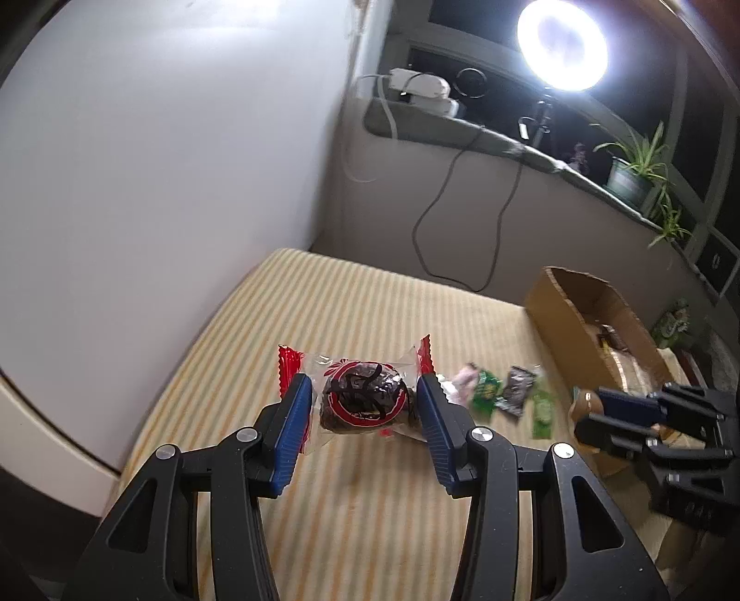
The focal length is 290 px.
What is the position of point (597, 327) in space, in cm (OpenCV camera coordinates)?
(35.6, 3.2, 32.7)

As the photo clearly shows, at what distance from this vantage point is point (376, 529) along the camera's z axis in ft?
0.428

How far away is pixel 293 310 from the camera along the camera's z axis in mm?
255

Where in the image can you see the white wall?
(162, 162)

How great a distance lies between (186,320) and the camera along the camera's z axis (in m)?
0.213

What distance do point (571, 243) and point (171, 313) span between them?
0.772 m

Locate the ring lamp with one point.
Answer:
(561, 44)

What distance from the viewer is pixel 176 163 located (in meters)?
0.147

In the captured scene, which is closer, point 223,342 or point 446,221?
point 223,342

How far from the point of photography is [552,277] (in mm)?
279

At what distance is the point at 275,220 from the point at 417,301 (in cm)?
22.0

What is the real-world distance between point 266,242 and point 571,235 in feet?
2.171

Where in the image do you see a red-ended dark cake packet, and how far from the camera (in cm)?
(358, 400), 10.5 cm

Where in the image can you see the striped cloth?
(370, 304)

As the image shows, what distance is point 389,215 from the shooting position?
594 millimetres

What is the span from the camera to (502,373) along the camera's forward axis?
0.243 m

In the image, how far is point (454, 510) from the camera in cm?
14.4

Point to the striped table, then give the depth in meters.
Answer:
[370,522], 0.134 meters

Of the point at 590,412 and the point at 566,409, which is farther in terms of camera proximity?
the point at 566,409

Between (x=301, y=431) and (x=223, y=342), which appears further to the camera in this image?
(x=223, y=342)

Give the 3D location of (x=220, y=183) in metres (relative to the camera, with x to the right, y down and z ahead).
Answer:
(-0.128, -0.109, 0.211)

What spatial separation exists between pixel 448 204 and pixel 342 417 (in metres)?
0.553
